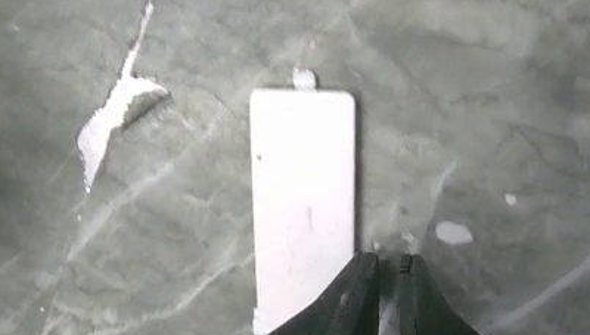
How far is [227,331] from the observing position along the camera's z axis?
0.549 ft

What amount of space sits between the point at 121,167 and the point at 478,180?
0.280 feet

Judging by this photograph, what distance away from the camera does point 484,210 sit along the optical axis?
0.466ft

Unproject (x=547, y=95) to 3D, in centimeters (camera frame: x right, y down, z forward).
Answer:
(5.5, -1.6, 13.2)

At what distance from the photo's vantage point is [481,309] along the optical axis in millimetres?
148

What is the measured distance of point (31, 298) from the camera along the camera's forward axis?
0.180m

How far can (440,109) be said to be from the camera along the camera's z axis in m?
0.139

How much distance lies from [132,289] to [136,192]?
2.6 centimetres

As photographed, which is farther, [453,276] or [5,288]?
[5,288]

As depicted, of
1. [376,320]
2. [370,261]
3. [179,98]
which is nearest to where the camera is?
[376,320]

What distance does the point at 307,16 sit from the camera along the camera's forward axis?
0.143 metres

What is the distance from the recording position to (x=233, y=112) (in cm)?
15.3

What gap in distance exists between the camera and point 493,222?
14.2 cm

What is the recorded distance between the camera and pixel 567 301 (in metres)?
0.142

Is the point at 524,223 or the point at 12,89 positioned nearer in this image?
the point at 524,223

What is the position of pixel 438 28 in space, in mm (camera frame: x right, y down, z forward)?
(31, -30, 135)

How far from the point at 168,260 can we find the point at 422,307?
0.081 metres

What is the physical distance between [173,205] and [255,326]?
3.6 cm

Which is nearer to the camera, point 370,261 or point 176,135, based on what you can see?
point 370,261

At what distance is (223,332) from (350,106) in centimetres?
6.7

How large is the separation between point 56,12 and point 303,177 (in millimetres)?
67

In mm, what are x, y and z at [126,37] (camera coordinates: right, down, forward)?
(-37, -29, 155)

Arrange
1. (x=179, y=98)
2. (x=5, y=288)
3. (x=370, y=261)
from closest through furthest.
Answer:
(x=370, y=261), (x=179, y=98), (x=5, y=288)
